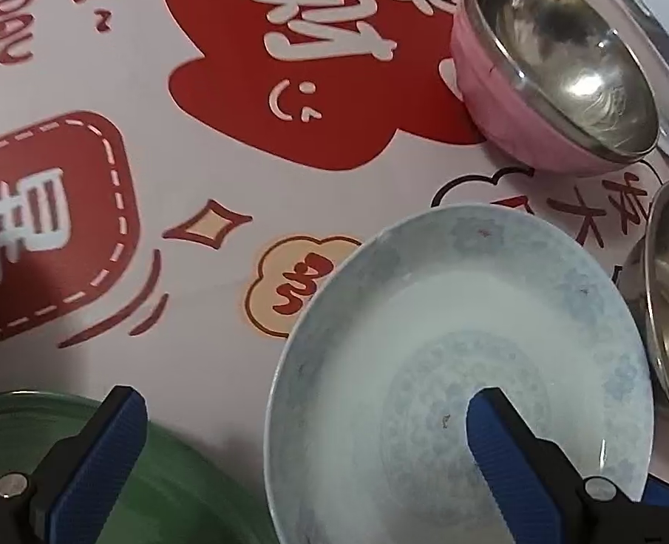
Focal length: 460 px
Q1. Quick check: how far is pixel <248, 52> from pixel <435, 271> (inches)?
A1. Around 5.5 in.

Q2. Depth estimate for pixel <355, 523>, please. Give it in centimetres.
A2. Roughly 15.1 cm.

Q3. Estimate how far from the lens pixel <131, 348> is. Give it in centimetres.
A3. Around 15.5 cm.

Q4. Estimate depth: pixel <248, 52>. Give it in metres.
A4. Around 0.207 m.

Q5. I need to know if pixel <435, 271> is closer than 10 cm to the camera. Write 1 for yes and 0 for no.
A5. 0

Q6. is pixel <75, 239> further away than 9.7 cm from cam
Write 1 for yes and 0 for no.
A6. 1

